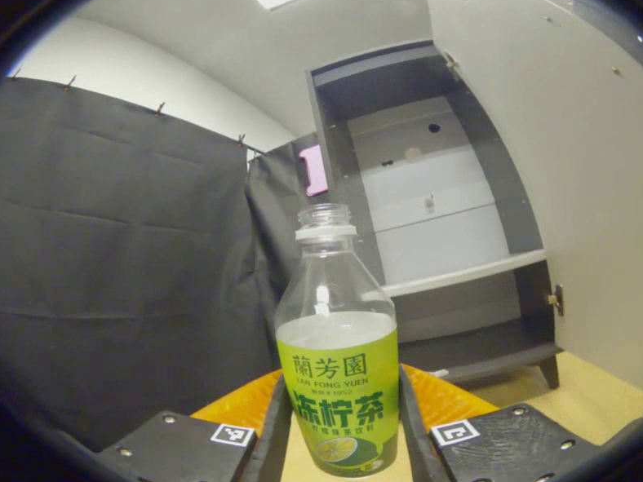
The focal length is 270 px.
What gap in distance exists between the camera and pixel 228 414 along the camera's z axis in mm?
83

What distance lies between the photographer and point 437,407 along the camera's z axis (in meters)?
0.084

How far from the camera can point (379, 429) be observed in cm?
9.2

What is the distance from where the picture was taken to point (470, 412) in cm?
7.1
